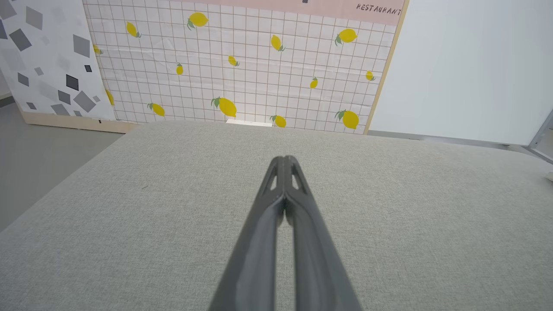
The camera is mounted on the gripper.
Measured from the camera, the farther of the spot at (387, 218) and the spot at (181, 237) is the spot at (387, 218).
